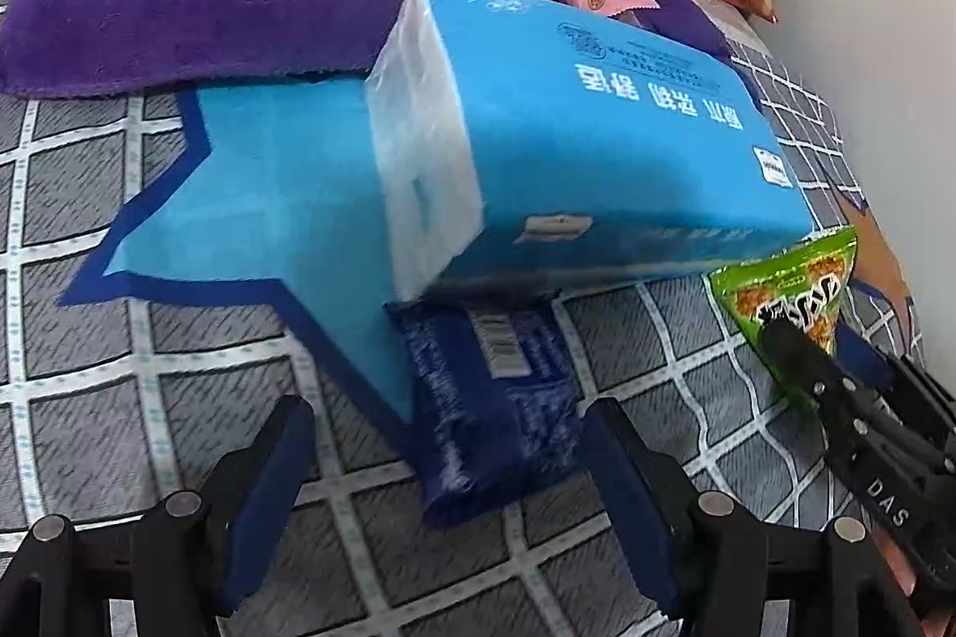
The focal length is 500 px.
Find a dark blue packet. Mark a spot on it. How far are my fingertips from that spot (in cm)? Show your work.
Where the fingertips would meet: at (448, 406), depth ≈ 13.1 cm
Dark blue packet: at (491, 412), depth ≈ 12.0 cm
Ahead = object depth − fingertip depth = 12.0 − 13.1 = -1.1 cm
Right of the fingertips ≈ 1.1 cm
Down from the fingertips ≈ -0.1 cm
Total distance = √(ahead² + right² + down²) = √((-1.1)² + 1.1² + (-0.1)²) = 1.6 cm
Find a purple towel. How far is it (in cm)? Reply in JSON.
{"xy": [152, 16], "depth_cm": 11.5}
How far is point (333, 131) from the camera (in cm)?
15.9
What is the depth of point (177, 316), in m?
0.117
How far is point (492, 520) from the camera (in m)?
0.124
